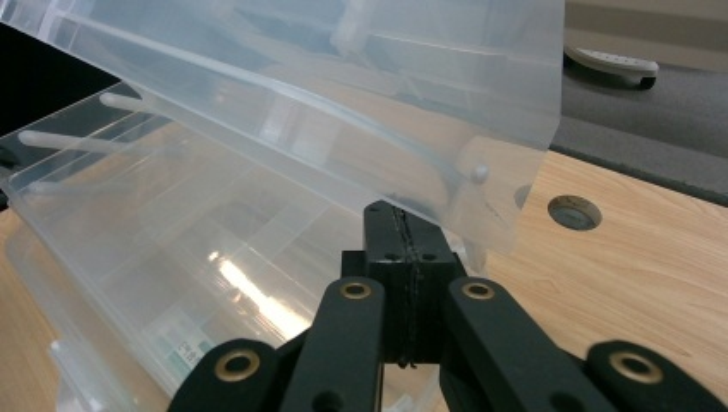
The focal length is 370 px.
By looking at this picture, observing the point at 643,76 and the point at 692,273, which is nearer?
the point at 692,273

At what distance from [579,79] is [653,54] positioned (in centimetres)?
56.5

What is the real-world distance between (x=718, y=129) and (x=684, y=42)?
50.8cm

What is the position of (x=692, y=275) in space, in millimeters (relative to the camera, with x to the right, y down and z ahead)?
(281, 58, 314)

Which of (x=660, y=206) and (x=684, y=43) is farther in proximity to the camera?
(x=684, y=43)

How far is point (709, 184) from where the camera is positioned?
115.9 cm

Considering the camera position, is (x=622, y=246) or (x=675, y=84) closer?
(x=622, y=246)

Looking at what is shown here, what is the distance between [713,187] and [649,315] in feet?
4.001

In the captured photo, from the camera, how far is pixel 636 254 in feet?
1.095

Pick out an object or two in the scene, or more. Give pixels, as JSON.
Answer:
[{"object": "lid", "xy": [359, 78]}]

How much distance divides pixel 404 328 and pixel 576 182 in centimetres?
39.3

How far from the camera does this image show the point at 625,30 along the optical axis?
1095 mm

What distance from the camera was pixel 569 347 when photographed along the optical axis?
0.924ft

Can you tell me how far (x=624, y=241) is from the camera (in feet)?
1.131

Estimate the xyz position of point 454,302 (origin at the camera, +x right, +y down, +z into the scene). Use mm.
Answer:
(17, 18, 70)

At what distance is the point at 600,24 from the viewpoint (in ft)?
3.696

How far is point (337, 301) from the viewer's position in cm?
7.0

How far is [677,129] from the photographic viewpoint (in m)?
1.347
